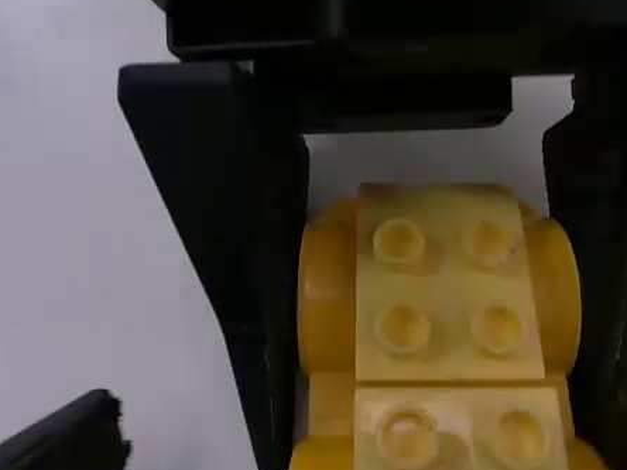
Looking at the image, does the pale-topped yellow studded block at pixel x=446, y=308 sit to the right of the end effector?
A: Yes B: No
A
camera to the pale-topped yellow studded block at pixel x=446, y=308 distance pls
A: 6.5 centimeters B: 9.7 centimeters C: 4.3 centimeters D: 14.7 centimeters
B
